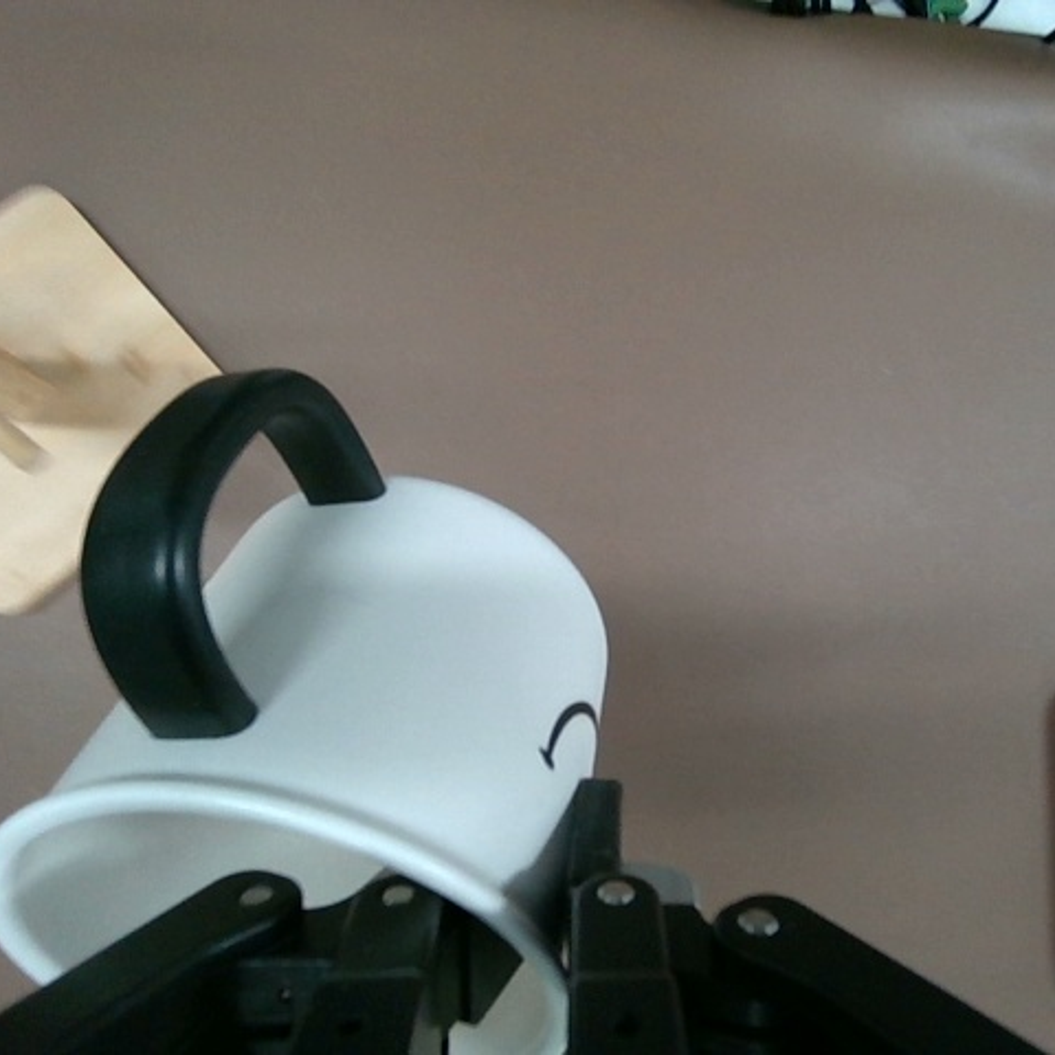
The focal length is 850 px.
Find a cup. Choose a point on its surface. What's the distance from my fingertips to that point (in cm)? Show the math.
Where the fingertips would meet: at (560, 858), depth ≈ 16.4 cm
Cup: at (370, 702), depth ≈ 12.9 cm
Ahead = object depth - fingertip depth = 12.9 - 16.4 = -3.5 cm
Right of the fingertips ≈ -2.7 cm
Down from the fingertips ≈ -3.7 cm
Total distance = sqrt(ahead^2 + right^2 + down^2) = sqrt((-3.5)^2 + (-2.7)^2 + (-3.7)^2) = 5.8 cm
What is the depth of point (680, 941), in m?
0.114
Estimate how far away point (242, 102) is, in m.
0.464
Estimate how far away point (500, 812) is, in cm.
12.6
